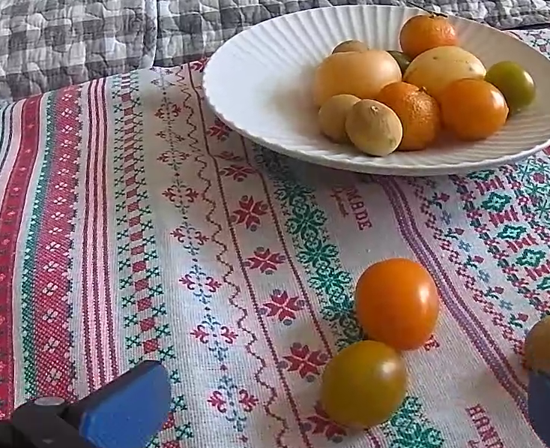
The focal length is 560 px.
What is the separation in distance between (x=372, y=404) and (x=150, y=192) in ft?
0.523

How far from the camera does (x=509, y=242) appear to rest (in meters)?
0.248

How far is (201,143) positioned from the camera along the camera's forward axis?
0.319 metres

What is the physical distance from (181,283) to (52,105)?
7.69 inches

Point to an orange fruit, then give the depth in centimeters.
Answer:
[397, 303], 19.9 centimeters

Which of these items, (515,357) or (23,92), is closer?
(515,357)

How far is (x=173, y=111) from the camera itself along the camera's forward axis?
1.128ft

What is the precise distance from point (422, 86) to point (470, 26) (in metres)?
0.102

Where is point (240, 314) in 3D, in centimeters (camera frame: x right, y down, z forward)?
(-1.4, 3.6, 22.5)

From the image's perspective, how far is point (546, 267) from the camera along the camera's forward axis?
0.774 feet

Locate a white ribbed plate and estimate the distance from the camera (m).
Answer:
(255,88), 0.321 m

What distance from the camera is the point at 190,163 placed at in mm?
291

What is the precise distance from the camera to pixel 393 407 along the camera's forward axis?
17.6 cm

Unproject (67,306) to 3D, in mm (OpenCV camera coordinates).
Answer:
(-89, 34, 225)

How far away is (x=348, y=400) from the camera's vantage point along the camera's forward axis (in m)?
0.173

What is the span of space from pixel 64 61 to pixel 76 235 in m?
0.180

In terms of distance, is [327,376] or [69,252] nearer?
[327,376]

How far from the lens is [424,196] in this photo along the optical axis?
26.1cm

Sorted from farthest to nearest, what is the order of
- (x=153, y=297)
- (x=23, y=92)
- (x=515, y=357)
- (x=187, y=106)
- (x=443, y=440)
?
(x=23, y=92) > (x=187, y=106) > (x=153, y=297) > (x=515, y=357) > (x=443, y=440)
